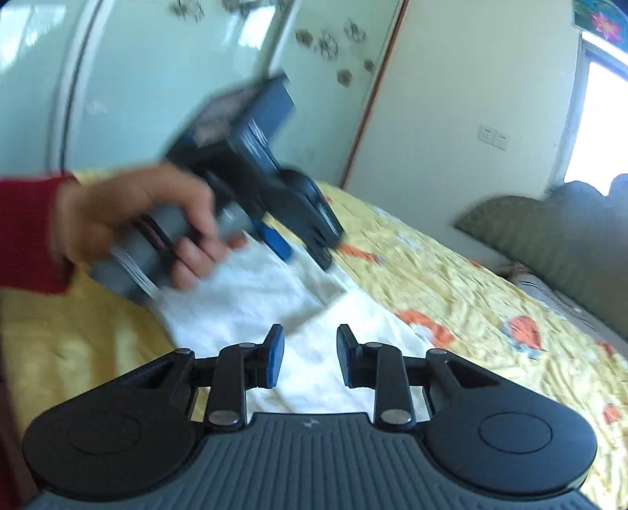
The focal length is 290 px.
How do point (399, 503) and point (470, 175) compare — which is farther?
point (470, 175)

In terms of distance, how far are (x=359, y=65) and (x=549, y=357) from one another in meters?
1.610

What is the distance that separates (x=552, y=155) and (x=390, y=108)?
97.7cm

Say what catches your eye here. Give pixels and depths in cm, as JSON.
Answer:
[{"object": "yellow quilt", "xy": [451, 274], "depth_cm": 57.1}, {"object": "wardrobe", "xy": [156, 79], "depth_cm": 73.2}]

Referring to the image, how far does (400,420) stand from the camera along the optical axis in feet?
0.181

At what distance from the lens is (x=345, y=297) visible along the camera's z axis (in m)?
0.293

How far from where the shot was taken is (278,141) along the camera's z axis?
1.244m

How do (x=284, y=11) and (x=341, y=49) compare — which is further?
(x=341, y=49)

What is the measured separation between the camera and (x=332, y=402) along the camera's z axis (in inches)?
7.84

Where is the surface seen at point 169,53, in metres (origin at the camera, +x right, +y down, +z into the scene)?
(-0.470, -0.697, 0.707)

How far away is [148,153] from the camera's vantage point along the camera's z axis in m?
0.863

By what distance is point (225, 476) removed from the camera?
4.0 cm

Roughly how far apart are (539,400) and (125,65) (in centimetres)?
107.8

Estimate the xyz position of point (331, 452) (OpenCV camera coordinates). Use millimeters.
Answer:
(4, 36, 48)

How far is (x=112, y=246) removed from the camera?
0.145m

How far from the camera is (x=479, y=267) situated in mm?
726

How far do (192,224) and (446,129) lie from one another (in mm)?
1605

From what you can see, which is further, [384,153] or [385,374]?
[384,153]
